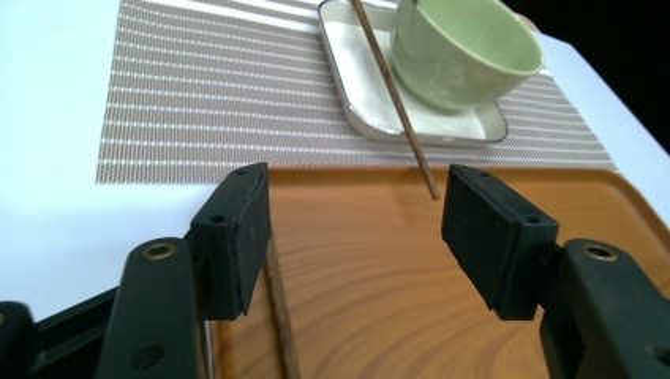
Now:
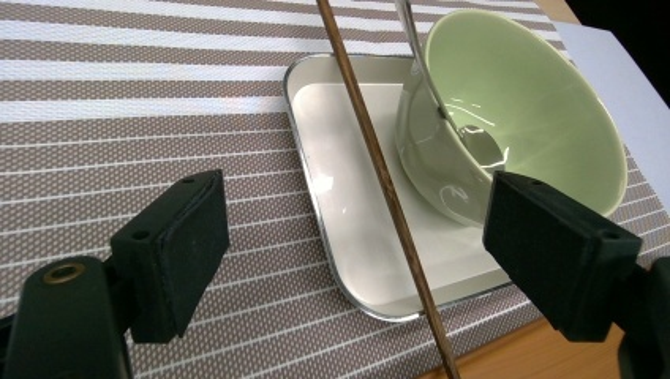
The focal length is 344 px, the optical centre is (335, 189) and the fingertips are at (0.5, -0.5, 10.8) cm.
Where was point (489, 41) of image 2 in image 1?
out of view
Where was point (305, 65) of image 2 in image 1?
[332, 5]
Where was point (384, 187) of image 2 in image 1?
[385, 78]
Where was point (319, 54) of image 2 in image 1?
[341, 0]
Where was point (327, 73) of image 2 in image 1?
[347, 15]
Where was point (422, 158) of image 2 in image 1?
[413, 57]
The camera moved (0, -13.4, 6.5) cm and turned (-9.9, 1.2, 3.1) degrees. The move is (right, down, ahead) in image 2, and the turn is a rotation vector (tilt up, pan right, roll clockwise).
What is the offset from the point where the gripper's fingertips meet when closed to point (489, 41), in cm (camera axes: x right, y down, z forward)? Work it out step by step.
Same point in image 1: out of view, so can't triangulate
Estimated depth ≈ 19.6 cm
Right of the camera = (x - centre x) · depth / focal length = (489 - 335) · 19.6 / 344 = 8.8 cm
Down from the camera = (y - centre y) · depth / focal length = (41 - 189) · 19.6 / 344 = -8.4 cm
Offset = (right, down, depth) - fingertips = (8.8, -8.4, 19.6) - (0.5, -0.5, 10.8) = (8.3, -7.9, 8.8) cm
Would the fingertips close on that exact spot? no
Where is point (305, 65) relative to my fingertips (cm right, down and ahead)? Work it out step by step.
Same point in image 1: (332, 5)
Lens distortion: small
With the camera's turn undone = (332, 5) rotated by (9.9, -1.2, -3.1) degrees = (311, -80)
Parallax in y = -80 - 65 = -145 px
Pixels from centre = -80 - 189 = -269 px
Depth = (focal length · move down - pixels from centre · move ahead) / parallax = (344 · (-13.4) - (-269) · 6.5) / (-145) = (-4609.6 - (-1748.5)) / (-145) = -2861.1 / (-145) = 19.7 cm
Right of the camera = (x - centre x) · depth / focal length = (305 - 335) · 19.7 / 344 = -1.7 cm
Down from the camera = (y - centre y) · depth / focal length = (65 - 189) · 19.7 / 344 = -7.1 cm
Offset = (right, down, depth) - fingertips = (-1.7, -7.1, 19.7) - (0.5, -0.5, 10.8) = (-2.2, -6.6, 8.9) cm
Would the fingertips close on that exact spot? no
